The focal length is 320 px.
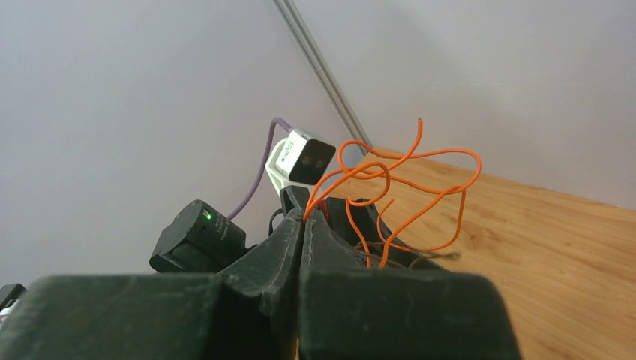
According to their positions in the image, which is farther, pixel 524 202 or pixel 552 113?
pixel 524 202

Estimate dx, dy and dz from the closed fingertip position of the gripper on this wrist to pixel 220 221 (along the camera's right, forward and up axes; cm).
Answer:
(-7.3, 12.2, -1.9)

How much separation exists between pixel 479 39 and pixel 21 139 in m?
0.81

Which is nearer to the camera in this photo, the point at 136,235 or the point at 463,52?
the point at 463,52

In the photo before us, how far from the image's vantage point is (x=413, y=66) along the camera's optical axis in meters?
0.63

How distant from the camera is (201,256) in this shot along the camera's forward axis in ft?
0.83

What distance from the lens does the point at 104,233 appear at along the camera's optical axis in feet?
2.29

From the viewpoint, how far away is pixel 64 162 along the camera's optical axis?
0.63 metres

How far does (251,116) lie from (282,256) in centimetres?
75.3

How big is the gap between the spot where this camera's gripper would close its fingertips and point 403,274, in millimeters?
117

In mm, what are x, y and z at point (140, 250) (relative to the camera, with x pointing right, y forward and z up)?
(-406, 747, -168)

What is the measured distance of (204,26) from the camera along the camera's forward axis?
2.297ft

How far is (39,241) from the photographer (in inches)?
25.22

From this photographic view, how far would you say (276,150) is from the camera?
283mm

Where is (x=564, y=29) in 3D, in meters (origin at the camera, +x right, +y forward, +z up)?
(0.310, 0.396, 0.185)

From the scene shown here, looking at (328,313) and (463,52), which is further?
(463,52)

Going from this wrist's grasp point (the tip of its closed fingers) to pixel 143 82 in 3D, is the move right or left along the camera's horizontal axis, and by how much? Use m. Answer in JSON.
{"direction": "left", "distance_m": 0.351}

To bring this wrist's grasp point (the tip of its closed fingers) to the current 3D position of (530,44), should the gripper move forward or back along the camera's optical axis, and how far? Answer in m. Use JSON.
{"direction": "forward", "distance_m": 0.288}

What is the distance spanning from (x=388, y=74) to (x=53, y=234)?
775mm

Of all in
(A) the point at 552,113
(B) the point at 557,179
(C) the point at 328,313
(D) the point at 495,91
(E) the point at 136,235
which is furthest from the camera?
(E) the point at 136,235

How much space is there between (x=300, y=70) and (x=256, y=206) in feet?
1.25

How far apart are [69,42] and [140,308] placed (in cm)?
75.4

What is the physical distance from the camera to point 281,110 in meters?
0.84

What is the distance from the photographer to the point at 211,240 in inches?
10.17

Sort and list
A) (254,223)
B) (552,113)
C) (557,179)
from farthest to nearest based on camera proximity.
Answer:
(254,223)
(557,179)
(552,113)

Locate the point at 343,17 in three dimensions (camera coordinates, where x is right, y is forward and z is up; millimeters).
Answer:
(61, 672, 337)

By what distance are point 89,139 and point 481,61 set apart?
74.0 centimetres
